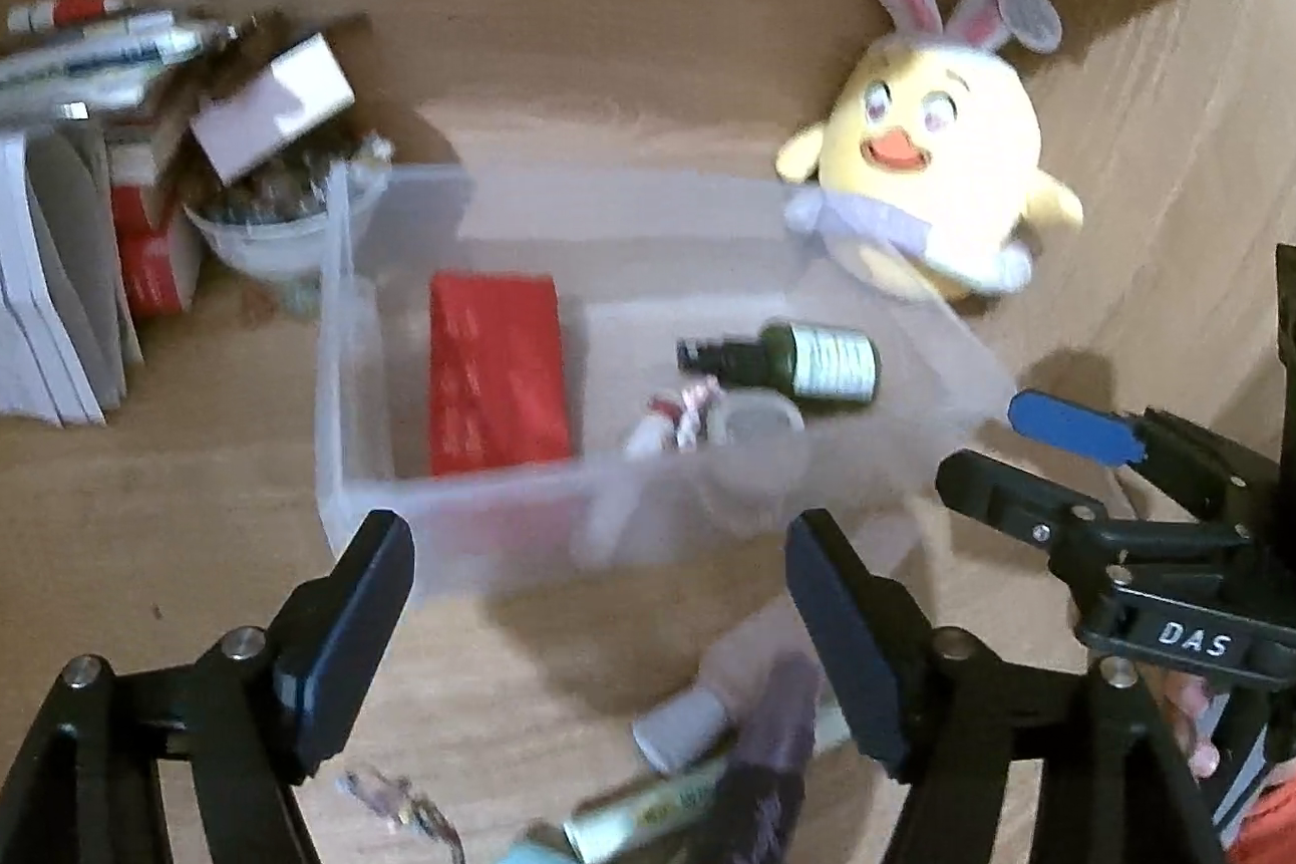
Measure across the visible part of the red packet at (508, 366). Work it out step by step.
Actual size: about 5.6 cm
Edges: (429, 375), (563, 361)
Size in the image = sqrt((563 - 429)^2 + (375 - 361)^2) = 135 px
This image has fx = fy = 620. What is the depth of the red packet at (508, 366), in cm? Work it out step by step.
Depth = focal length * actual size / size in the image = 620 * 5.6 / 135 = 25.7 cm
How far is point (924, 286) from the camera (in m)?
0.27
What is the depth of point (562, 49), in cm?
33.4
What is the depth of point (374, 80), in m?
0.31
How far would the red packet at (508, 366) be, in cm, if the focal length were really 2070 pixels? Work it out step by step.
Depth = focal length * actual size / size in the image = 2070 * 5.6 / 135 = 85.9 cm
